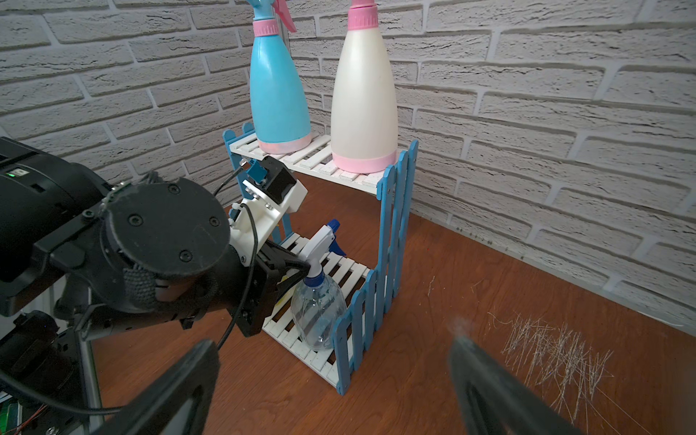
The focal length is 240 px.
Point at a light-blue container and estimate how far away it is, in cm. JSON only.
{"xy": [279, 102], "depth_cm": 33.4}
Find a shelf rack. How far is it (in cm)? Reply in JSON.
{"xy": [371, 284], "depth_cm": 34.2}
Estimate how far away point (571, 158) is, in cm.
43.5
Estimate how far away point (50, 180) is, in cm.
15.2
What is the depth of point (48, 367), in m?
0.394
